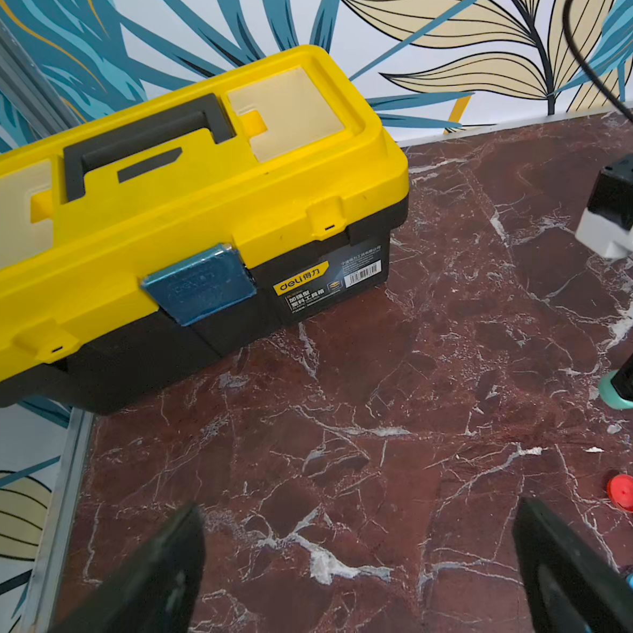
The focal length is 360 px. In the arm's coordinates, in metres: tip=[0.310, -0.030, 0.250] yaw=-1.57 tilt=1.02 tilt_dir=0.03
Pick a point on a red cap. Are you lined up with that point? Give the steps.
Red cap: pixel (626, 491)
Going straight down, the gripper lands at: (373, 537)
Gap right in the picture ~ 0.211 m
Gap up in the picture ~ 0.030 m
Picture right, in the arm's axes = (cos(yaw), sin(yaw)) = (cos(-1.57), sin(-1.57)) = (0.001, -1.000)
Picture up, in the arm's axes = (-sin(yaw), cos(yaw)) = (1.000, 0.001)
Move = gap right * picture right + gap up * picture up = 0.211 * (0.001, -1.000) + 0.030 * (1.000, 0.001) = (0.030, -0.211) m
New position = tip + move = (0.310, -0.030) + (0.030, -0.211) = (0.340, -0.241) m
Distance to move = sqrt(0.030**2 + (-0.211)**2) = 0.213 m
Lined up (within 0.02 m)? 0.213 >= 0.02, so no
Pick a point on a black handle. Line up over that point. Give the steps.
Black handle: pixel (90, 154)
Going straight down, the gripper lands at: (373, 537)
Gap right in the picture ~ -0.214 m
Gap up in the picture ~ 0.239 m
Picture right, in the arm's axes = (cos(yaw), sin(yaw)) = (cos(-1.57), sin(-1.57)) = (0.001, -1.000)
Picture up, in the arm's axes = (-sin(yaw), cos(yaw)) = (1.000, 0.001)
Move = gap right * picture right + gap up * picture up = -0.214 * (0.001, -1.000) + 0.239 * (1.000, 0.001) = (0.239, 0.214) m
New position = tip + move = (0.310, -0.030) + (0.239, 0.214) = (0.549, 0.184) m
Distance to move = sqrt(0.239**2 + 0.214**2) = 0.321 m
Lined up to begin with (within 0.02 m)? 0.321 >= 0.02, so no
